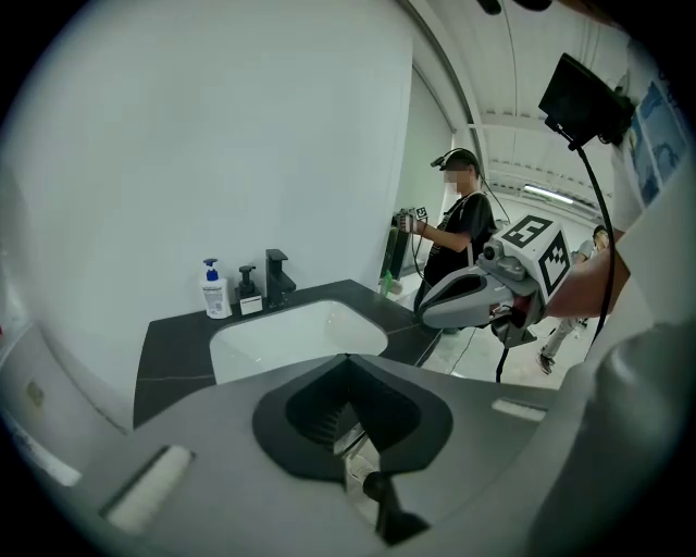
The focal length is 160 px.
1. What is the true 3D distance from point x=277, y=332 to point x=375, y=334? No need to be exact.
roughly 31 centimeters
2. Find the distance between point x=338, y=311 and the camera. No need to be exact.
roughly 60 centimeters
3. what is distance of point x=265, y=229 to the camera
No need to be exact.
roughly 47 centimeters
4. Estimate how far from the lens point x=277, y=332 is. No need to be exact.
roughly 48 centimeters
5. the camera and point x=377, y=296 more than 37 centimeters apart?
yes
